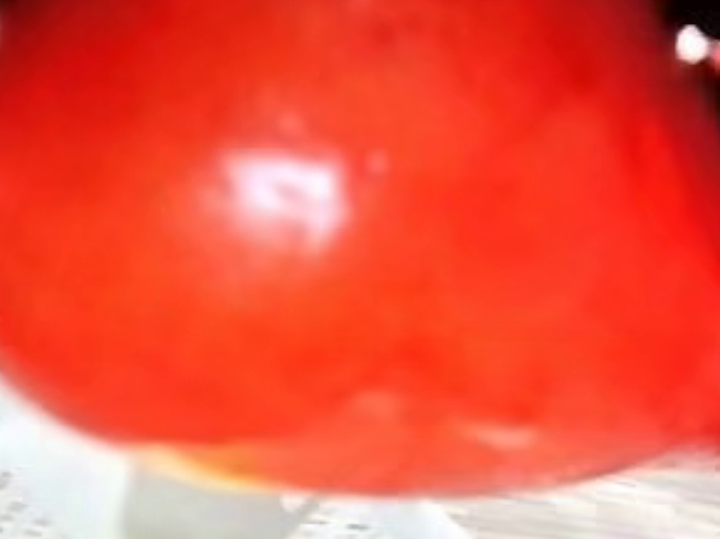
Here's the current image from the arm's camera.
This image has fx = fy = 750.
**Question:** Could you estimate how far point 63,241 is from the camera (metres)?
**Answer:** 0.063 m

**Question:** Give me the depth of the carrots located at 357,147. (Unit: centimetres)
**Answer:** 5.8 cm

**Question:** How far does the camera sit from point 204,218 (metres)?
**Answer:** 0.059 m

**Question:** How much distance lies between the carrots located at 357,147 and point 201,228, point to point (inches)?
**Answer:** 0.5 in

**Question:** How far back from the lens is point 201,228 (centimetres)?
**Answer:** 5.9 cm

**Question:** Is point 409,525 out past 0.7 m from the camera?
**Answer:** Nope

